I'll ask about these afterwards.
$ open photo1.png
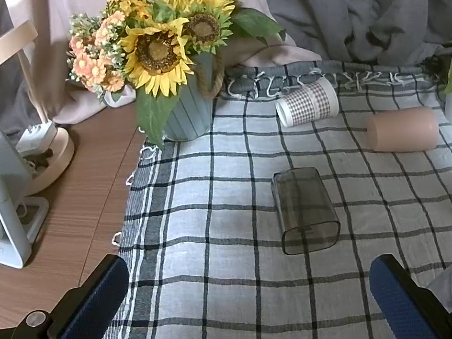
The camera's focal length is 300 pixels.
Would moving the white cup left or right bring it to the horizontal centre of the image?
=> Left
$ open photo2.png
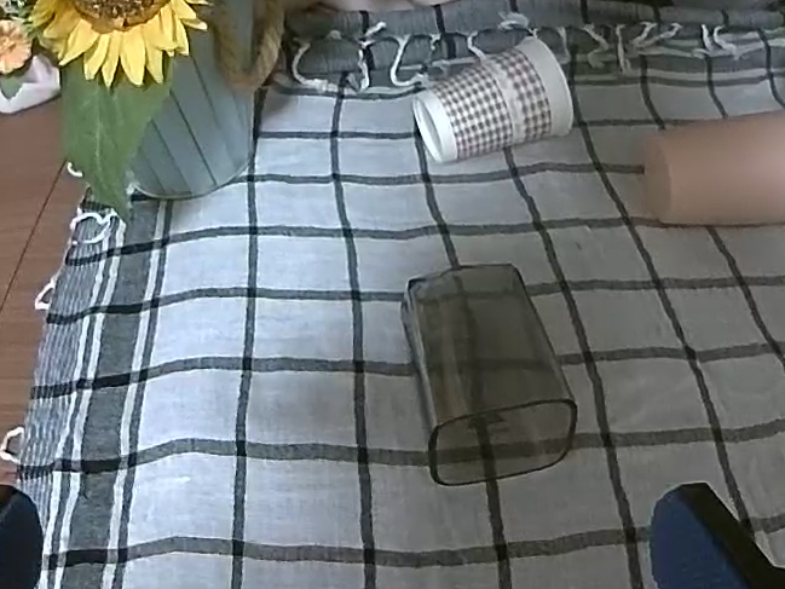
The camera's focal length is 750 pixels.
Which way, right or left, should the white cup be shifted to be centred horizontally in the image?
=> Left
